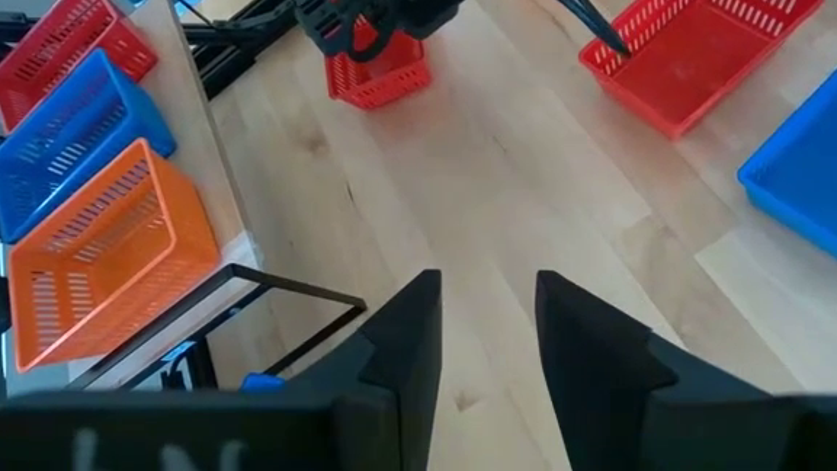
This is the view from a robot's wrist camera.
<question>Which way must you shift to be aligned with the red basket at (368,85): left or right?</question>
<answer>It's left for the red basket at (368,85).</answer>
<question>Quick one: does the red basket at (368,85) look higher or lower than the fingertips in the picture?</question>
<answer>The red basket at (368,85) is higher in the picture.</answer>
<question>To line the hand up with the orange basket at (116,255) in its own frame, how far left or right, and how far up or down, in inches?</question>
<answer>It's 11.8 in to the left and 5.0 in down in the gripper's frame.</answer>
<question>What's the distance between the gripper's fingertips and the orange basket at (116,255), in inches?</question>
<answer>The gap is 16.6 in.</answer>
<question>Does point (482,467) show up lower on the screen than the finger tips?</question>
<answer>Yes.</answer>
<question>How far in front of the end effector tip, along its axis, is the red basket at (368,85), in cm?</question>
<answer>Still 41.9 cm.</answer>
